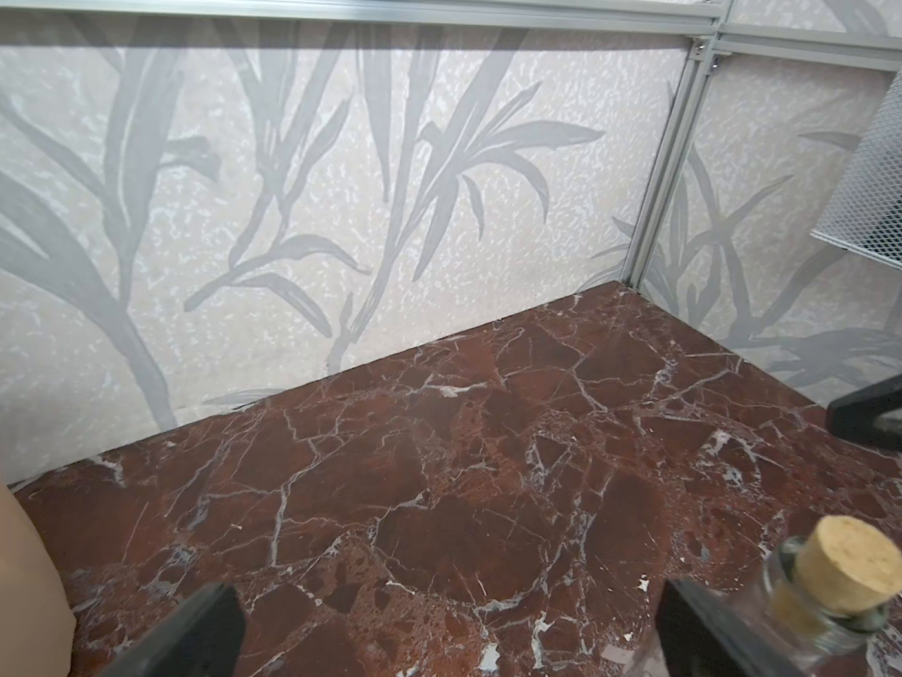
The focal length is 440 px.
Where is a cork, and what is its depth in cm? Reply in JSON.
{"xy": [854, 571], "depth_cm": 12.4}
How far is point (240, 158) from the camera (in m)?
0.432
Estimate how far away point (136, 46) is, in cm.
35.2
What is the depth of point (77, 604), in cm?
36.3
